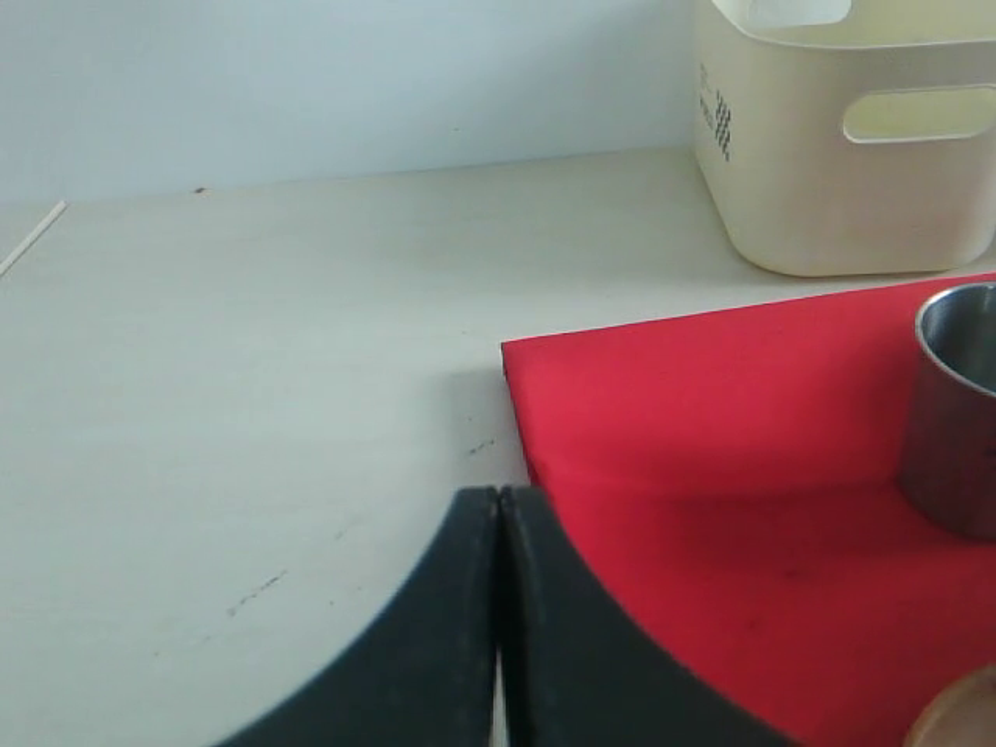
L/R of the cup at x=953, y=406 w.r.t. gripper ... right
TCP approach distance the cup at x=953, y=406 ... 14.8 cm
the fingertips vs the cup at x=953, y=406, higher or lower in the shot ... lower
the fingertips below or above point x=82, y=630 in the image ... above
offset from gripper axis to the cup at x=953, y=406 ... 16.1 cm right / 4.7 cm down
